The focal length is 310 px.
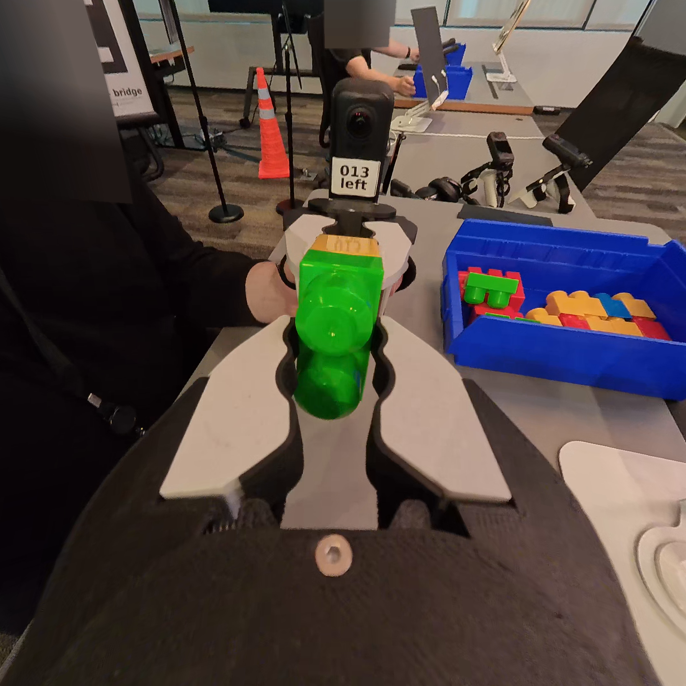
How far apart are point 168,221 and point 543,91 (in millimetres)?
5368

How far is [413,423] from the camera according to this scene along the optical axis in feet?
0.26

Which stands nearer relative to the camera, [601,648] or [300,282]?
[601,648]

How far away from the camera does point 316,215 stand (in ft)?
0.77

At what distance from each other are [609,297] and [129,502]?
592 millimetres

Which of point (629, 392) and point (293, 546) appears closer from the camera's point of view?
point (293, 546)

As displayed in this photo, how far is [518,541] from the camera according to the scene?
0.06 metres

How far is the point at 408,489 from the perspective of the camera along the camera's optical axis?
69 mm

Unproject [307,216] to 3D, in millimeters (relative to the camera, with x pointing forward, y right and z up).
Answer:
(227, -27, 95)

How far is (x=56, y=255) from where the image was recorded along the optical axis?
26.6 centimetres

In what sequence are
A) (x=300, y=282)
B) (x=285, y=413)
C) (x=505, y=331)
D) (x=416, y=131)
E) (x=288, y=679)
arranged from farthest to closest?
1. (x=416, y=131)
2. (x=505, y=331)
3. (x=300, y=282)
4. (x=285, y=413)
5. (x=288, y=679)

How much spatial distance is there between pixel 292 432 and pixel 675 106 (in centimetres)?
593.4

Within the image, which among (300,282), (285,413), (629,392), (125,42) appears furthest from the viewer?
(125,42)

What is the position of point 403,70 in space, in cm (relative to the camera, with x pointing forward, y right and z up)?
(204.2, 39.9, 181.7)

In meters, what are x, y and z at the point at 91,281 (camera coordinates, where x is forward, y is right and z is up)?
(0.295, -0.248, 0.061)

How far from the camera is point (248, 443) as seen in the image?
73mm

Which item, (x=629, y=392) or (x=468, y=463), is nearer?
(x=468, y=463)

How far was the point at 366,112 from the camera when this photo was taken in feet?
0.72

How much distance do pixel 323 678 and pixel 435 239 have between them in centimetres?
65.8

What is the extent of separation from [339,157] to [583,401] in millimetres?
390

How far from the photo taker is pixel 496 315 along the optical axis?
417 mm

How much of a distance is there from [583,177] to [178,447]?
136.0cm

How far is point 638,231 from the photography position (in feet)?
2.15
